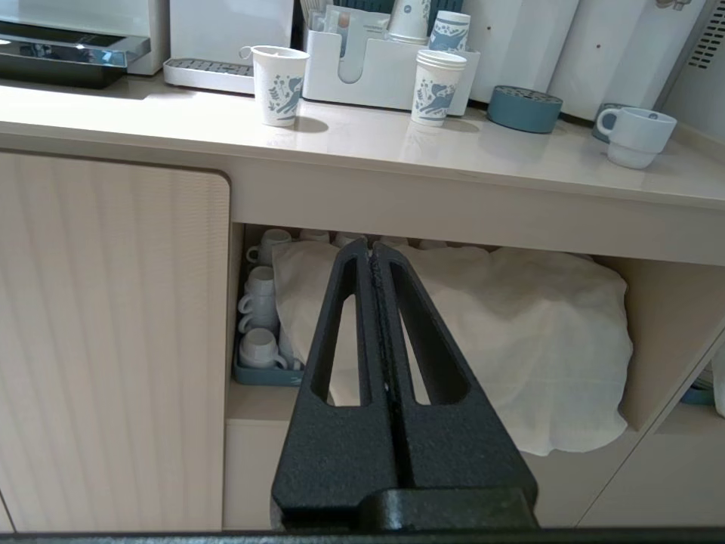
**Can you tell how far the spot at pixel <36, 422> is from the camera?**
~77.5cm

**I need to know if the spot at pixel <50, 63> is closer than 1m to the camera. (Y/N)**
Y

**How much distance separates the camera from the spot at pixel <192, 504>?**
~94.3cm

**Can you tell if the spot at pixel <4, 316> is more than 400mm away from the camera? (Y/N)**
Y

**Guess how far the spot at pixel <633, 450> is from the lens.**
~103.8cm

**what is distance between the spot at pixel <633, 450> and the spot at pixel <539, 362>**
~30.9cm

